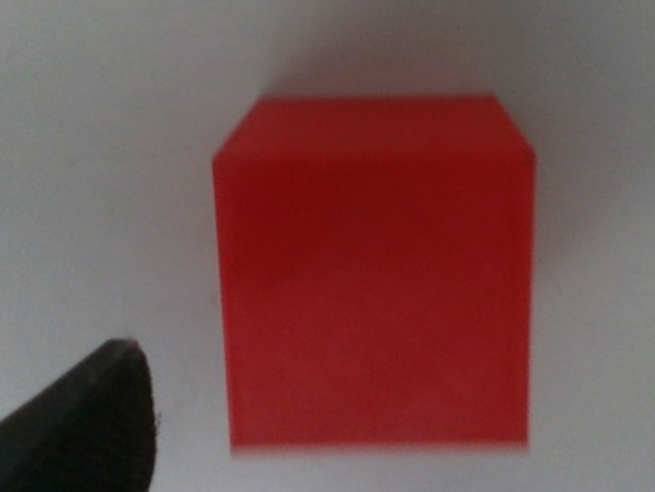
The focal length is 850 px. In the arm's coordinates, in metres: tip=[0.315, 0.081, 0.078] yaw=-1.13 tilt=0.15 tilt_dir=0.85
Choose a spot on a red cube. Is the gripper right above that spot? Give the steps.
Red cube: at (377, 272)
Where the gripper would land: (412, 334)
Offset right in the picture ≈ -0.006 m
Offset up in the picture ≈ 0.011 m
Picture right, in the arm's axes = (cos(yaw), sin(yaw)) = (cos(-1.13), sin(-1.13)) = (0.427, -0.904)
Picture up, in the arm's axes = (-sin(yaw), cos(yaw)) = (0.904, 0.427)
Move = offset right · picture right + offset up · picture up = -0.006 · (0.427, -0.904) + 0.011 · (0.904, 0.427) = (0.007, 0.010) m
Target = tip + move = (0.315, 0.081) + (0.007, 0.010) = (0.322, 0.091) m
Length of the move = √(0.007² + 0.010²) = 0.012 m
Lined up (within 0.02 m)? 0.012 < 0.02, so yes
